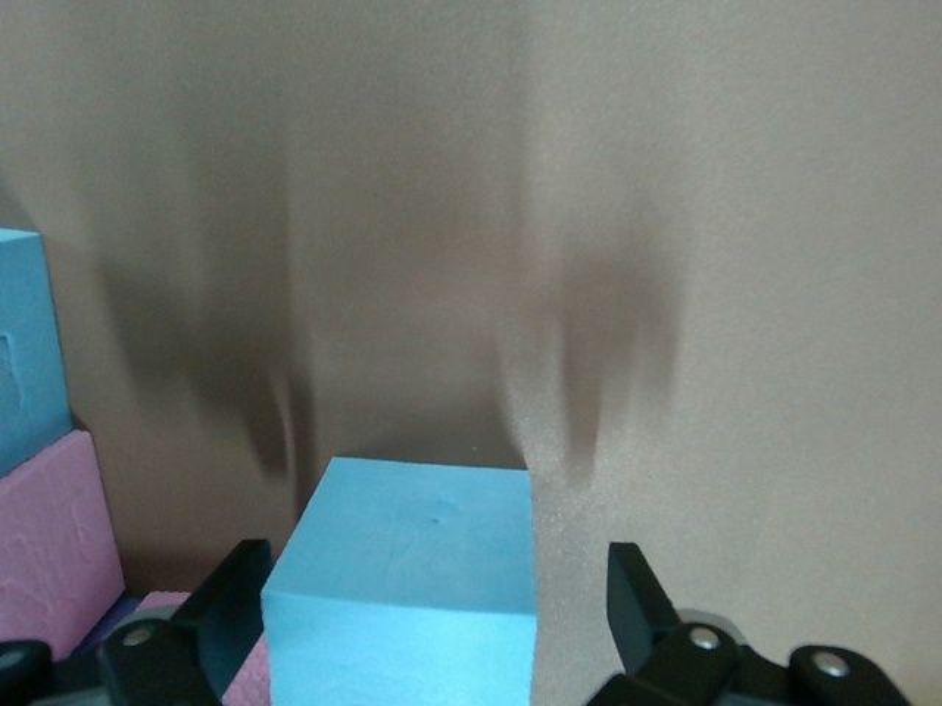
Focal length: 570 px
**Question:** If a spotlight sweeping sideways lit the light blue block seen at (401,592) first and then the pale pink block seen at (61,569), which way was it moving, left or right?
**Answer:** left

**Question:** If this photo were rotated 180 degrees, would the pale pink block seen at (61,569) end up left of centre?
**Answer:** no

